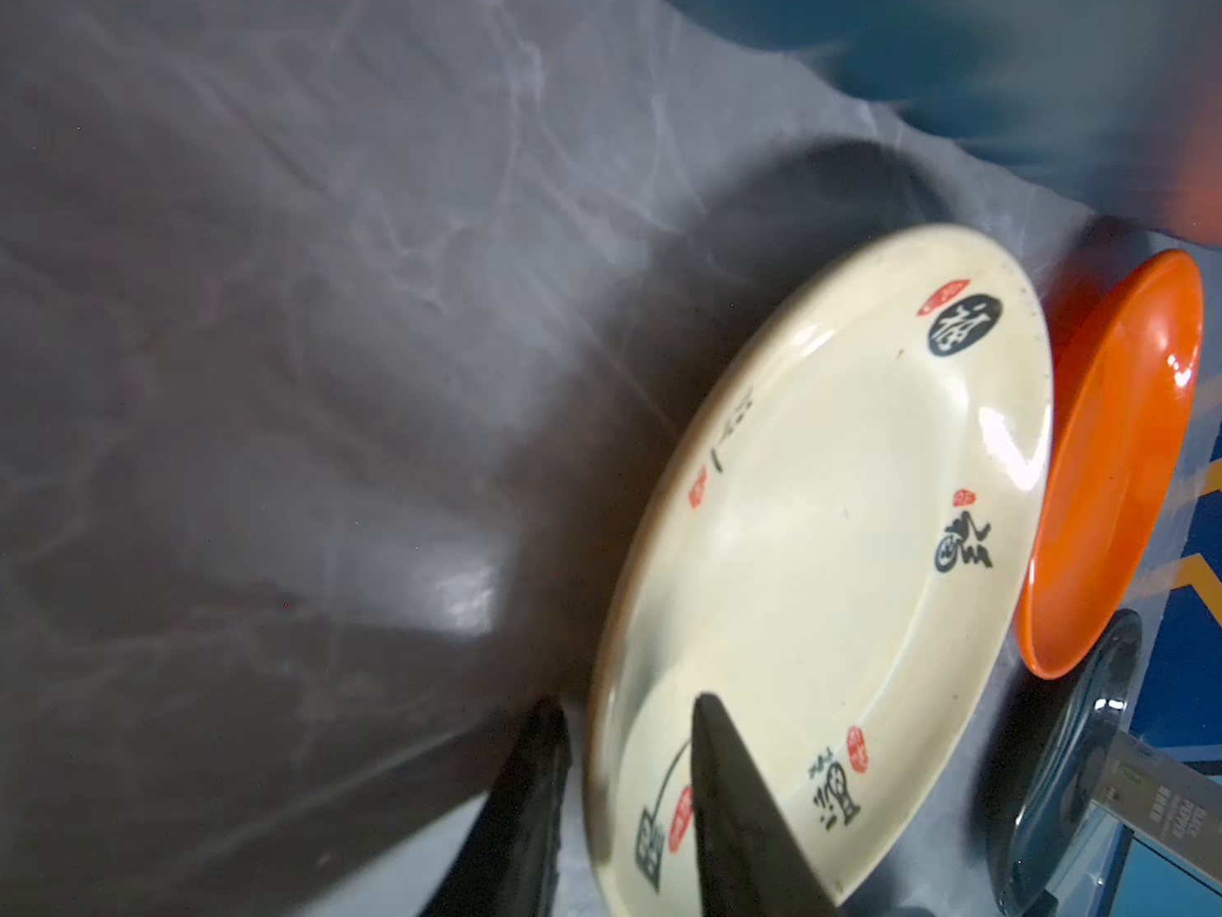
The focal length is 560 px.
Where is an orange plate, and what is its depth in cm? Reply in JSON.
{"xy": [1130, 359], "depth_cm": 22.3}
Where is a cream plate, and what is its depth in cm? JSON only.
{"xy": [821, 580], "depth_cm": 13.1}
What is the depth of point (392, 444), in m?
0.072
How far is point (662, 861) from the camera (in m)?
0.105
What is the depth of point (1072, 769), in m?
0.297
